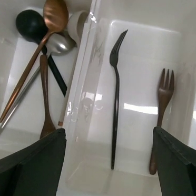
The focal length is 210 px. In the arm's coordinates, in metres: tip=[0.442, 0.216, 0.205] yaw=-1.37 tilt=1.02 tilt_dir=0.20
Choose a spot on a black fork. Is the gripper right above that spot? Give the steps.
Black fork: pixel (115, 104)
Going straight down, the gripper lands at: (113, 133)
Gap right in the image ≈ 0.003 m
Gap up in the image ≈ 0.045 m
Image right, in the arm's axes = (cos(yaw), sin(yaw)) = (cos(-1.37), sin(-1.37)) = (0.199, -0.980)
Image up, in the arm's axes = (-sin(yaw), cos(yaw)) = (0.980, 0.199)
Move = gap right × image right + gap up × image up = 0.003 × (0.199, -0.980) + 0.045 × (0.980, 0.199) = (0.045, 0.006) m
Target = tip + move = (0.442, 0.216) + (0.045, 0.006) = (0.487, 0.222) m
Distance to move = √(0.045² + 0.006²) = 0.045 m
Lined up (within 0.02 m)? 0.045 ≥ 0.02, so no
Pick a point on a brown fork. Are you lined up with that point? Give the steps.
Brown fork: pixel (160, 114)
Going straight down, the gripper lands at: (113, 133)
Gap right in the image ≈ 0.072 m
Gap up in the image ≈ 0.029 m
Image right, in the arm's axes = (cos(yaw), sin(yaw)) = (cos(-1.37), sin(-1.37)) = (0.199, -0.980)
Image up, in the arm's axes = (-sin(yaw), cos(yaw)) = (0.980, 0.199)
Move = gap right × image right + gap up × image up = 0.072 × (0.199, -0.980) + 0.029 × (0.980, 0.199) = (0.043, -0.065) m
Target = tip + move = (0.442, 0.216) + (0.043, -0.065) = (0.485, 0.151) m
Distance to move = √(0.043² + (-0.065)²) = 0.078 m
Lined up (within 0.02 m)? 0.078 ≥ 0.02, so no
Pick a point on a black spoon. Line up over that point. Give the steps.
Black spoon: pixel (30, 24)
Going straight down, the gripper lands at: (113, 133)
Gap right in the image ≈ -0.125 m
Gap up in the image ≈ 0.166 m
Image right, in the arm's axes = (cos(yaw), sin(yaw)) = (cos(-1.37), sin(-1.37)) = (0.199, -0.980)
Image up, in the arm's axes = (-sin(yaw), cos(yaw)) = (0.980, 0.199)
Move = gap right × image right + gap up × image up = -0.125 × (0.199, -0.980) + 0.166 × (0.980, 0.199) = (0.138, 0.156) m
Target = tip + move = (0.442, 0.216) + (0.138, 0.156) = (0.580, 0.372) m
Distance to move = √(0.138² + 0.156²) = 0.208 m
Already lined up (within 0.02 m)? 0.208 ≥ 0.02, so no
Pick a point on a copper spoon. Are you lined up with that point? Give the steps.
Copper spoon: pixel (55, 11)
Going straight down, the gripper lands at: (113, 133)
Gap right in the image ≈ -0.084 m
Gap up in the image ≈ 0.179 m
Image right, in the arm's axes = (cos(yaw), sin(yaw)) = (cos(-1.37), sin(-1.37)) = (0.199, -0.980)
Image up, in the arm's axes = (-sin(yaw), cos(yaw)) = (0.980, 0.199)
Move = gap right × image right + gap up × image up = -0.084 × (0.199, -0.980) + 0.179 × (0.980, 0.199) = (0.159, 0.118) m
Target = tip + move = (0.442, 0.216) + (0.159, 0.118) = (0.601, 0.334) m
Distance to move = √(0.159² + 0.118²) = 0.198 m
Lined up (within 0.02 m)? 0.198 ≥ 0.02, so no
